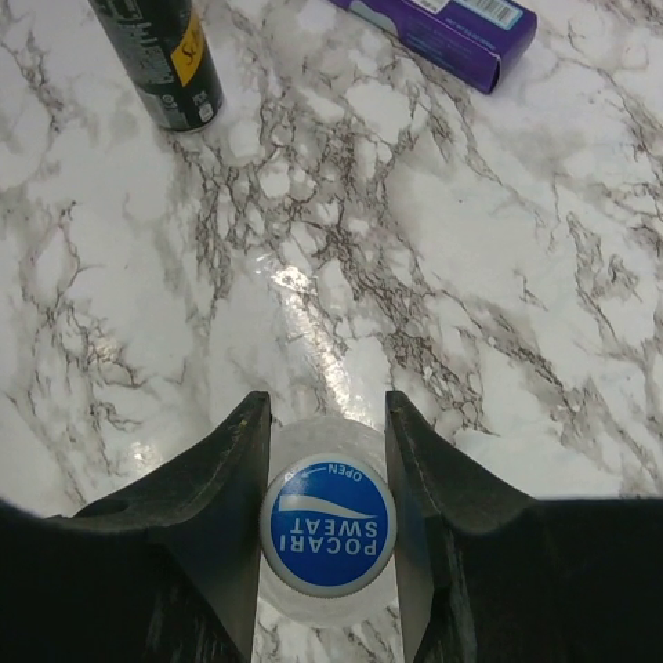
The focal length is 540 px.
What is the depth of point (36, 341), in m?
0.360
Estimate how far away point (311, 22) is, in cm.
42.6
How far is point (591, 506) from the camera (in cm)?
3.4
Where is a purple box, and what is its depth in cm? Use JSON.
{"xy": [473, 37], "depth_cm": 37.3}
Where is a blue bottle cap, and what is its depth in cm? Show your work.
Position in the image: (328, 524)
Opposite edges: (328, 453), (328, 597)
Size in the image = 597 - 453 = 144 px
Actual size ~ 3.0 cm
Depth = focal length * actual size / size in the image = 540 * 3.0 / 144 = 11.2 cm
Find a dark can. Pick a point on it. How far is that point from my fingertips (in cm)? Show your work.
Where the fingertips would meet: at (329, 406), depth ~ 14.9 cm
Dark can: at (156, 35), depth ~ 31.2 cm
Ahead = object depth - fingertip depth = 31.2 - 14.9 = 16.3 cm
Right of the fingertips ~ -10.7 cm
Down from the fingertips ~ -19.4 cm
Total distance = sqrt(ahead**2 + right**2 + down**2) = sqrt(16.3**2 + (-10.7)**2 + (-19.4)**2) = 27.5 cm
